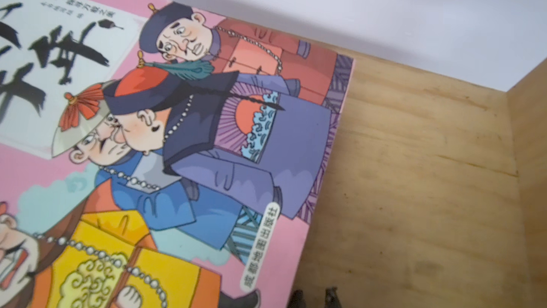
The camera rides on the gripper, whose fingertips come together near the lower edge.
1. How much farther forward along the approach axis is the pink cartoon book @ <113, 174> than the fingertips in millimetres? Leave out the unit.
18
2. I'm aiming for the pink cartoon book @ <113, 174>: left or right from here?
left
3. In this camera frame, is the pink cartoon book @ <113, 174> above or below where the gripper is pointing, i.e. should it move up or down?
up
